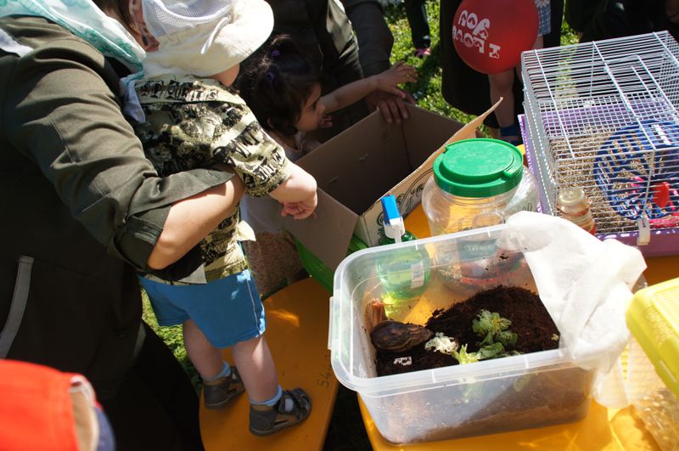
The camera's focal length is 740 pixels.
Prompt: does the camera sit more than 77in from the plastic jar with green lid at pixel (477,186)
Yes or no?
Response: No

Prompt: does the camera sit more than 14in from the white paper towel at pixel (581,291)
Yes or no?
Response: Yes

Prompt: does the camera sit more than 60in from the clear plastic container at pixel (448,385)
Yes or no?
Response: No

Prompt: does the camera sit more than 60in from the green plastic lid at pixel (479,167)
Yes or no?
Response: No

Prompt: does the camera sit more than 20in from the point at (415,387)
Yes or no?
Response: Yes

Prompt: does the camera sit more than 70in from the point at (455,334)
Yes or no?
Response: No

